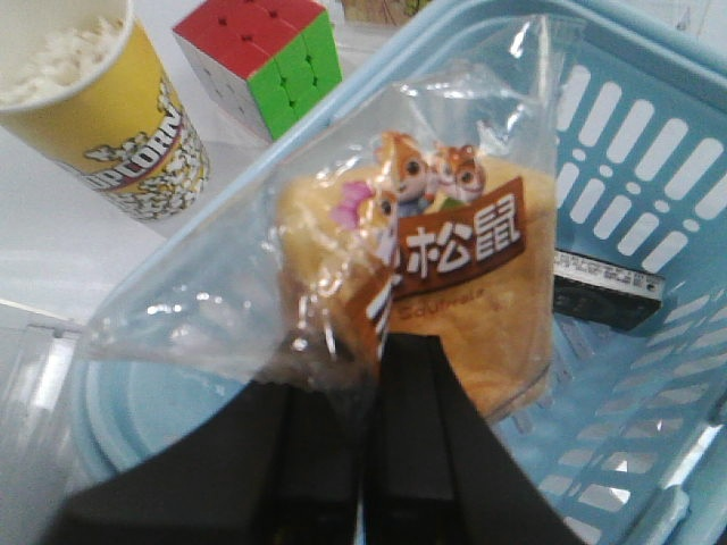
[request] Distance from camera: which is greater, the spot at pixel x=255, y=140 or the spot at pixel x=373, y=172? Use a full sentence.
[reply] Between the spot at pixel x=373, y=172 and the spot at pixel x=255, y=140, the one that lies farther from the camera is the spot at pixel x=255, y=140.
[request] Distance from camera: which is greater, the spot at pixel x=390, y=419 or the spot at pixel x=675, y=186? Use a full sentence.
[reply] Between the spot at pixel x=675, y=186 and the spot at pixel x=390, y=419, the one that lies farther from the camera is the spot at pixel x=675, y=186.
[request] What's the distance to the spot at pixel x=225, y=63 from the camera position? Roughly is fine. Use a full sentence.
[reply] Relative to the camera, the spot at pixel x=225, y=63 sits at a depth of 41 centimeters.
